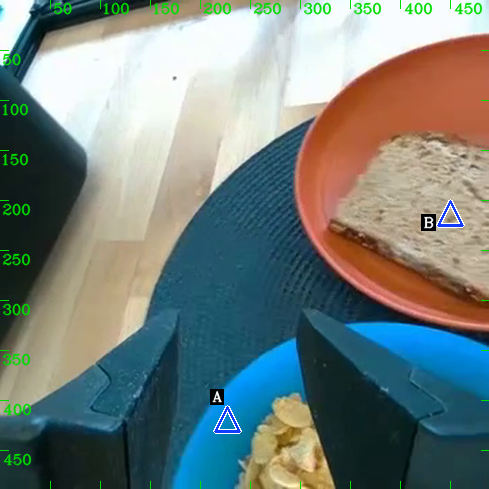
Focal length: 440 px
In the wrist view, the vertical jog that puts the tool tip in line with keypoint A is 8.8 cm down.
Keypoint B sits 19.3 cm from the gripper's fingertips.
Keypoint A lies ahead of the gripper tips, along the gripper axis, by 6.7 cm.
